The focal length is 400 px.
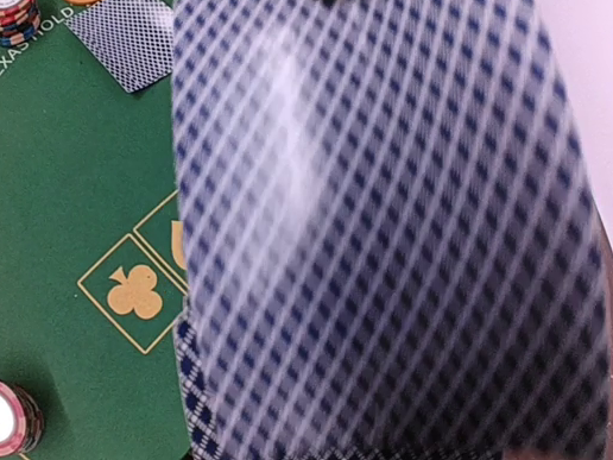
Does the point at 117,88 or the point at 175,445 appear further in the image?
the point at 117,88

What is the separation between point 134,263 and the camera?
217 mm

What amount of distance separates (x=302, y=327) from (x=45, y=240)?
20.6 cm

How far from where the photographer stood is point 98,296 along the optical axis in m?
0.20

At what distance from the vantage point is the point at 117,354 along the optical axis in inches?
7.87

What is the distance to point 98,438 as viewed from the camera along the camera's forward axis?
18.3cm

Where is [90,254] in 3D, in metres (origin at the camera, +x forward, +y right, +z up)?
(0.208, -0.123, -0.015)

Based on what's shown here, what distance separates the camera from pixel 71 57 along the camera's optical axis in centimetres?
22.8

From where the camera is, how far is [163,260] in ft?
0.73

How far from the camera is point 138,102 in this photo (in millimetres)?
240

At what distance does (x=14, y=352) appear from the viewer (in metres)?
0.18

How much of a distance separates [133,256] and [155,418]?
0.09 metres

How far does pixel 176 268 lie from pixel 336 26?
0.19 metres

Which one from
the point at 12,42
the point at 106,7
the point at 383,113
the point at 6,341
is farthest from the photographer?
the point at 106,7

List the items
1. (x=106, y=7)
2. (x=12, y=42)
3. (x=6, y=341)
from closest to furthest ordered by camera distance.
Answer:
(x=6, y=341) → (x=12, y=42) → (x=106, y=7)

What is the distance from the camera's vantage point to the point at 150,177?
0.23 metres

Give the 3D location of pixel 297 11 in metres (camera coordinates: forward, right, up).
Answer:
(0.059, -0.002, 0.035)

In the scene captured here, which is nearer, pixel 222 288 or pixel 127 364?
pixel 222 288

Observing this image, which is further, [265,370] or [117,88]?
[117,88]

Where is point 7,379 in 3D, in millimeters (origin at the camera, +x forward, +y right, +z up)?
(171, -166, -84)

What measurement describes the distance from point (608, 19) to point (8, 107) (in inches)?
23.40

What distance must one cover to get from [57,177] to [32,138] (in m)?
0.03

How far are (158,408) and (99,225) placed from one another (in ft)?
0.36
